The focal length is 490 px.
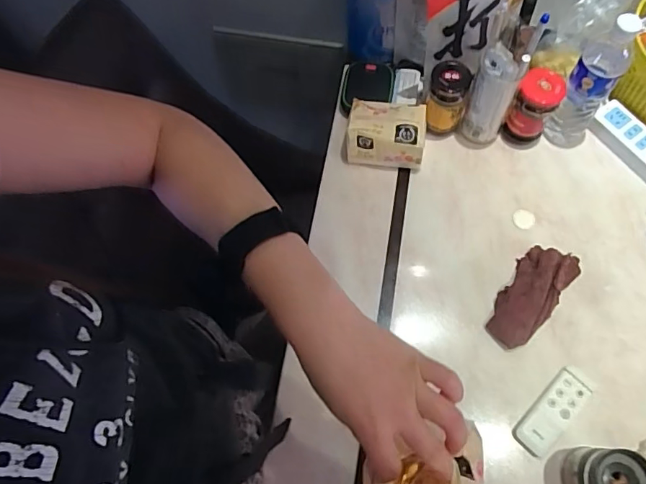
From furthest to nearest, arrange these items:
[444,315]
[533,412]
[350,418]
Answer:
1. [444,315]
2. [533,412]
3. [350,418]

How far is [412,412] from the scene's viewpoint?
1.098 ft

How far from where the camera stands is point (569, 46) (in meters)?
0.827

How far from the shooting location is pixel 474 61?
30.34 inches

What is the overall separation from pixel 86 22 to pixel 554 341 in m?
0.820

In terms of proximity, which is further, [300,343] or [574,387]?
[574,387]

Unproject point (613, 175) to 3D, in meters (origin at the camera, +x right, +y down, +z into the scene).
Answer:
(0.487, -0.111, 0.786)

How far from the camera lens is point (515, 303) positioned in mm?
685

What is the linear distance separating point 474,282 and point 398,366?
1.429 ft

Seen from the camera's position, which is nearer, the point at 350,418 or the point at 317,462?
the point at 350,418

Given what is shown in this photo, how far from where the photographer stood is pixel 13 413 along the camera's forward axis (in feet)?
0.785

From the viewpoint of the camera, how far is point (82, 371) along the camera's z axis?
0.896ft

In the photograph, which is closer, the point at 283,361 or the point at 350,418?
the point at 350,418

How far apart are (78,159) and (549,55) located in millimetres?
826

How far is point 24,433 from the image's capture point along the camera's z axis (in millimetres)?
242

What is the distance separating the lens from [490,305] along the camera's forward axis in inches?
28.29

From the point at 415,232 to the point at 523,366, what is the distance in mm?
254

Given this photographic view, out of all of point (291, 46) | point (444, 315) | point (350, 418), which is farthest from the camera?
point (291, 46)

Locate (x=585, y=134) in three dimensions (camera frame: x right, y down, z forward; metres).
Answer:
(0.455, -0.187, 0.820)

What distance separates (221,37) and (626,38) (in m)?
0.809

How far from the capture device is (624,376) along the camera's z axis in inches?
25.99

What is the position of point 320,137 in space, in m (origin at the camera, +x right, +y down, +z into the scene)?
(-0.005, -0.276, 1.284)

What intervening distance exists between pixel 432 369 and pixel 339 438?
38.0 cm
